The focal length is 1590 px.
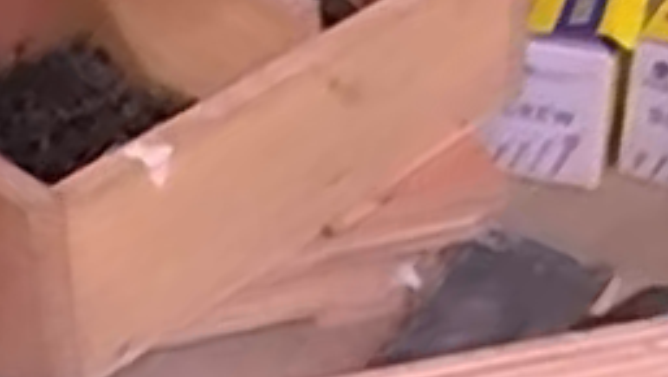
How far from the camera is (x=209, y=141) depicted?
713 mm

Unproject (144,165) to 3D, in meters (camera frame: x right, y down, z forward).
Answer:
(-0.083, -0.010, 0.689)

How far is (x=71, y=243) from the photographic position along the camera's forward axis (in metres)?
0.680

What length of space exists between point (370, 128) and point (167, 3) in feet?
0.404

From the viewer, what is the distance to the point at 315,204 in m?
0.768

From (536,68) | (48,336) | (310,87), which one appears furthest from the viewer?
(536,68)

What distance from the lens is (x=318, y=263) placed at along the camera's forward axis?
0.815 metres

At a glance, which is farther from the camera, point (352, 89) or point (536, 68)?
point (536, 68)

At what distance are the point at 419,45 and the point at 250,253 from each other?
14.5 centimetres

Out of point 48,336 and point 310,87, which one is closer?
point 48,336

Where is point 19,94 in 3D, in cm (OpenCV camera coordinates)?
(-16.0, -4.7, 79.9)

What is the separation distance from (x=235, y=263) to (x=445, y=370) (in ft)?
1.347

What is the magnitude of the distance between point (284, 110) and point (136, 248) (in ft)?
0.339

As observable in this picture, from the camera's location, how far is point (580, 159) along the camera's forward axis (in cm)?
99.6

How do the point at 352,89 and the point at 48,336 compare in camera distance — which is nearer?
the point at 48,336

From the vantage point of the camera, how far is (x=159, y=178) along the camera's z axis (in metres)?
0.693

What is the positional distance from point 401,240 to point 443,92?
0.083 m

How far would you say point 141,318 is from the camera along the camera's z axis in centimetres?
70.7

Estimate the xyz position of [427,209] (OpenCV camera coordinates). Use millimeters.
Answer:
(50, 11, 858)

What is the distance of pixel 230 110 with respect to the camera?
0.724 m

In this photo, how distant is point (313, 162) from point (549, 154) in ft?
0.916

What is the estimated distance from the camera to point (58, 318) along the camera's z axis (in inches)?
26.60

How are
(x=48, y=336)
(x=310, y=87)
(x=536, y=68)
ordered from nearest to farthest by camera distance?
(x=48, y=336), (x=310, y=87), (x=536, y=68)
